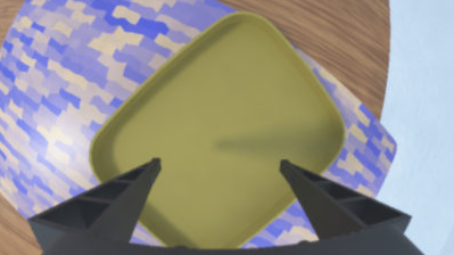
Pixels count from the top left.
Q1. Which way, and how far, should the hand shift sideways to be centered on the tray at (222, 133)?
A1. right by 4 mm

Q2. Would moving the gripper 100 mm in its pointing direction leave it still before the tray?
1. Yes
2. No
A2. 2

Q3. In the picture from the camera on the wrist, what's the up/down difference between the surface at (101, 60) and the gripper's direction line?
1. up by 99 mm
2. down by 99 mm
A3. 1

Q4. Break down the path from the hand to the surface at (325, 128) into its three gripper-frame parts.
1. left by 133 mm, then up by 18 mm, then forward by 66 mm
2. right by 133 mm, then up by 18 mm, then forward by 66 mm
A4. 2

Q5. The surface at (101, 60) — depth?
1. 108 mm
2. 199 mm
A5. 2

